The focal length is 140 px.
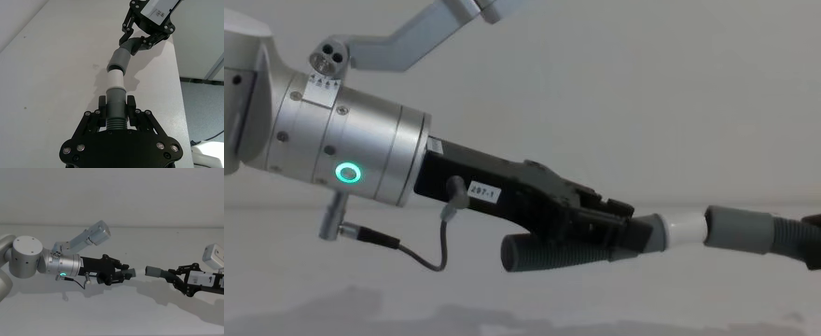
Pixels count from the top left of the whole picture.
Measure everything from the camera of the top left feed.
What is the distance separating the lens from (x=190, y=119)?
97.9 centimetres

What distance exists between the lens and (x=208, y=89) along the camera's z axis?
117.4 cm

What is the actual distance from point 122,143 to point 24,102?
0.869ft

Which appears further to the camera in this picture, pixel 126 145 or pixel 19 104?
pixel 19 104

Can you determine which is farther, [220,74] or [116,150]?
[220,74]

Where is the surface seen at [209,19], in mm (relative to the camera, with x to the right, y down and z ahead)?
(552, -366, 770)

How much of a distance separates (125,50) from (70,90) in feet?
0.558

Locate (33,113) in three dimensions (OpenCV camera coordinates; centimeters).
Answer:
(-15.5, 5.7, 27.0)

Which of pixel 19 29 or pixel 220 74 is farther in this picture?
pixel 220 74

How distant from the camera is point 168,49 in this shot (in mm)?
400

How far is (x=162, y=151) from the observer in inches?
3.77

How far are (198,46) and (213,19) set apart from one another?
0.175 meters

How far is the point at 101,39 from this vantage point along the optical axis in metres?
0.463

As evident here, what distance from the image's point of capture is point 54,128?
0.254m

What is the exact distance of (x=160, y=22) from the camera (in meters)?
0.228

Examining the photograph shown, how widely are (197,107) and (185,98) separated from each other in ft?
0.360

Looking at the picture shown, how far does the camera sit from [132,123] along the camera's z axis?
0.149 m
